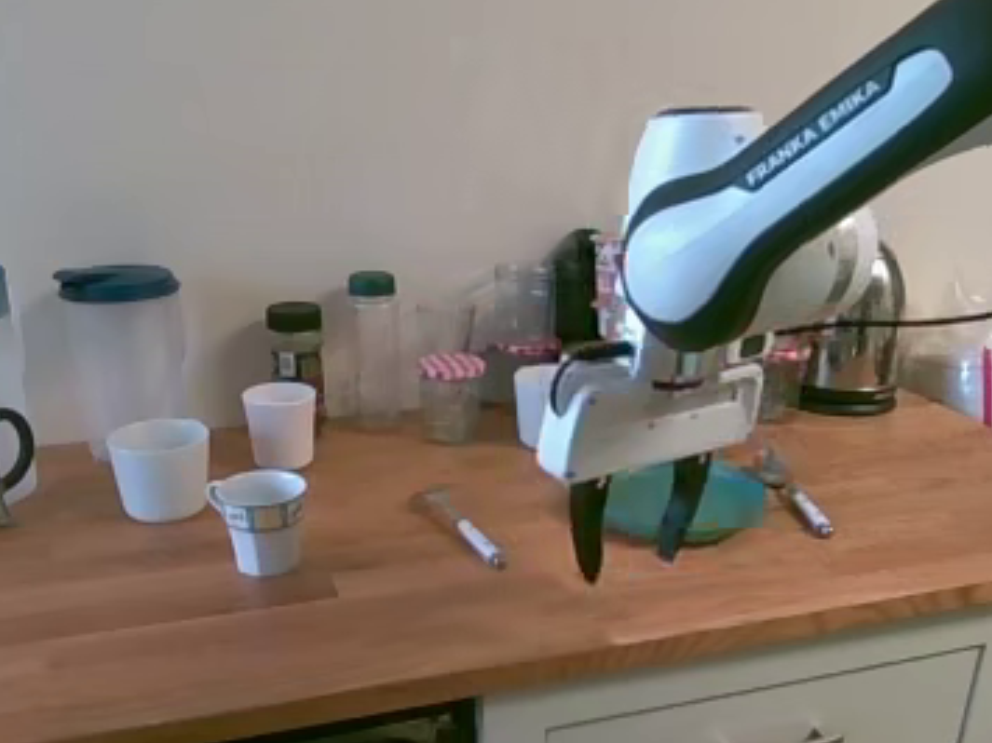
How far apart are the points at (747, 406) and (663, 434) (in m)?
0.087
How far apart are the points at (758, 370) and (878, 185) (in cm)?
29.2
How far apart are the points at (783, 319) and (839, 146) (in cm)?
12.9
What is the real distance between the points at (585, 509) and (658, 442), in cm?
7.3
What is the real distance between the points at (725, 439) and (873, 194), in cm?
32.0
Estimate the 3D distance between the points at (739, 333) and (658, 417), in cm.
17.2
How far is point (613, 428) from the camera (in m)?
0.801
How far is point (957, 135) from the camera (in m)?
0.541
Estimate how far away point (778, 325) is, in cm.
68.0
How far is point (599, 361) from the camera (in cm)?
78.4
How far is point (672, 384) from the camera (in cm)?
80.2
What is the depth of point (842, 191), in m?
0.572
